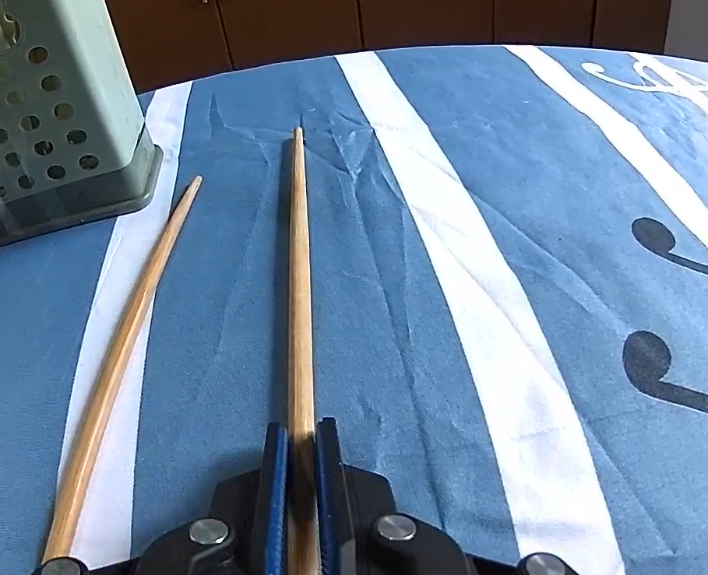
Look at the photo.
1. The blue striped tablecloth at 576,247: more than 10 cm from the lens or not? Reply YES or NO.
YES.
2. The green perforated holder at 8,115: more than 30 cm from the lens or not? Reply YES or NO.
NO.
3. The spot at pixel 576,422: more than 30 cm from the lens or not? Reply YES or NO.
NO.
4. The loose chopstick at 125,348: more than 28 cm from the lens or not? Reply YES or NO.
NO.
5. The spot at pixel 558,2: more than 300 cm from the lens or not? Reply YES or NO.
NO.
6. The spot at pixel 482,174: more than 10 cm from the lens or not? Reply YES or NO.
YES.
